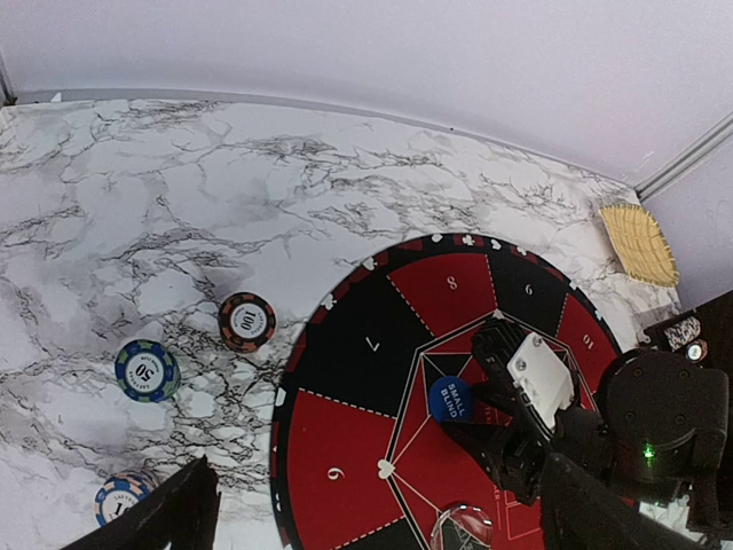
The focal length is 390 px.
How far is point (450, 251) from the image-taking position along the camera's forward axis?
421mm

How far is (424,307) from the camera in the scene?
14.87 inches

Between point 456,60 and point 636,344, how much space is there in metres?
0.478

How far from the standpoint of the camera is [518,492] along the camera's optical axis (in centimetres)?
25.3

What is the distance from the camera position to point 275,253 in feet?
1.143

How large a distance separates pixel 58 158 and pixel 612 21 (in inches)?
26.54

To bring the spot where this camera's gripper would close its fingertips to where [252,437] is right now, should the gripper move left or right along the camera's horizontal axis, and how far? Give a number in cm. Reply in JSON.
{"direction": "left", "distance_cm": 9.6}

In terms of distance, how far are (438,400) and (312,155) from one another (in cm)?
28.8

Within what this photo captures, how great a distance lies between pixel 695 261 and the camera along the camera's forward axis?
2.077 ft

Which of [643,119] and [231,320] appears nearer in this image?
[231,320]

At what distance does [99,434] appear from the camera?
231mm

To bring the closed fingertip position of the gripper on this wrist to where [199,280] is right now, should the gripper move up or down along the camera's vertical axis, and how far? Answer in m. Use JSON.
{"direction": "up", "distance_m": 0.056}

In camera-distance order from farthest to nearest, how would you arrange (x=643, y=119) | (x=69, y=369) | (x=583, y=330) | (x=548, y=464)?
(x=643, y=119), (x=583, y=330), (x=69, y=369), (x=548, y=464)

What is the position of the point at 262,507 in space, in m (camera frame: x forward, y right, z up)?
(0.256, -0.085, -0.172)

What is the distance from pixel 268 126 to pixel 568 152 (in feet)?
1.695

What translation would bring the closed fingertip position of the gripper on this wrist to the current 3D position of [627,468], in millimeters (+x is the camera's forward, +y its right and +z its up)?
(80, 145, -53)

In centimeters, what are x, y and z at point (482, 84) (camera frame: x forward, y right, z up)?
(46.2, 14.7, 26.8)

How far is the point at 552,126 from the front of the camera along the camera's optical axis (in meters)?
0.549

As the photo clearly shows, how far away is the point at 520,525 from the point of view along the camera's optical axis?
314mm

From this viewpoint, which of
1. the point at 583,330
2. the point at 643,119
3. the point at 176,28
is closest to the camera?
the point at 176,28

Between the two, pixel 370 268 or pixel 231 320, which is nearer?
pixel 231 320

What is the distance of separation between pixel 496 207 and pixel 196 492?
0.478 meters

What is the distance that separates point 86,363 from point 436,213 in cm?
38.8

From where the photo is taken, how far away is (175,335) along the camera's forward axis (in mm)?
287

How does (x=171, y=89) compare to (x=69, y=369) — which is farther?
(x=171, y=89)

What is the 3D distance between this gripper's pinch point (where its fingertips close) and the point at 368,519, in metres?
0.230

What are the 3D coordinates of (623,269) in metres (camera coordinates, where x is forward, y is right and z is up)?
(0.552, 0.415, 0.022)
